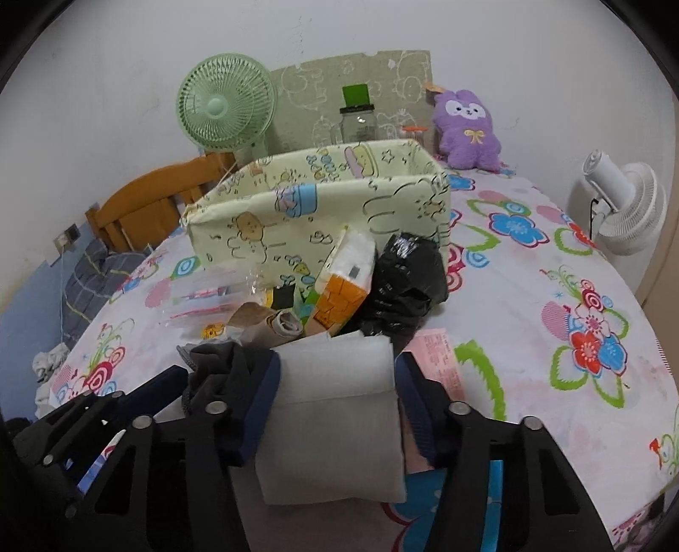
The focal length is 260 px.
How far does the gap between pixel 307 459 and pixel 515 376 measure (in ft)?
0.432

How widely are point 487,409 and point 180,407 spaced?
0.205 metres

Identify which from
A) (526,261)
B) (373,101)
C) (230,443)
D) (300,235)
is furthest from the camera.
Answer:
(373,101)

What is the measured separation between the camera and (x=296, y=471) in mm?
96

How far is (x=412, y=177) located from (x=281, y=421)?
0.488 feet

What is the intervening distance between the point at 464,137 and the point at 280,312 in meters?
0.498

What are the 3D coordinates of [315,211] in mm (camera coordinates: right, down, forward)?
(-14, -50, 160)

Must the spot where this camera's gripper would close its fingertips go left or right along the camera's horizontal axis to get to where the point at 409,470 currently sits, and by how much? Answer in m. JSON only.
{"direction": "right", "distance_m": 0.035}

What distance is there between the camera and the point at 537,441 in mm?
50

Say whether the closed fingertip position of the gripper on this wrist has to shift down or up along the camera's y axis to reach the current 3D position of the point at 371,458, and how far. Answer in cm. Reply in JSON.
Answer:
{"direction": "down", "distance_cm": 3.5}

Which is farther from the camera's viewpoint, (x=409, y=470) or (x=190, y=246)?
(x=190, y=246)

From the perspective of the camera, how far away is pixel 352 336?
138 mm

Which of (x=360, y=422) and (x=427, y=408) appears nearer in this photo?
(x=427, y=408)

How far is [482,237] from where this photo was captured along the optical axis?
0.249m

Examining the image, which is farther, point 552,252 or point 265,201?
point 552,252

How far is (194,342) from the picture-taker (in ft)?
0.671

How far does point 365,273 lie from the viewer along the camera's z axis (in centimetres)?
13.1

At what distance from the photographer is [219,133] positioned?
15.70 inches

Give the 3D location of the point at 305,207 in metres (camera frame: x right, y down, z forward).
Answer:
(-0.020, -0.052, 0.158)

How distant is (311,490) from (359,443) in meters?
0.033

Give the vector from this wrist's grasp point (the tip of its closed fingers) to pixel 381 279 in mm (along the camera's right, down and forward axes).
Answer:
(23, -43, 14)

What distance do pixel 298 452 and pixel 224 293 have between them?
12.1cm

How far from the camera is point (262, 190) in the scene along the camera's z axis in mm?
289

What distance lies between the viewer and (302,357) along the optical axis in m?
0.124

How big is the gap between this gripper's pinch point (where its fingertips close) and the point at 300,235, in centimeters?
9.0

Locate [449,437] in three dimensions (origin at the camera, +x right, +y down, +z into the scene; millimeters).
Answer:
(34, 44, 65)

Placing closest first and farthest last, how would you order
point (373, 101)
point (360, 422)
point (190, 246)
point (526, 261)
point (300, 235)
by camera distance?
point (360, 422)
point (300, 235)
point (526, 261)
point (190, 246)
point (373, 101)
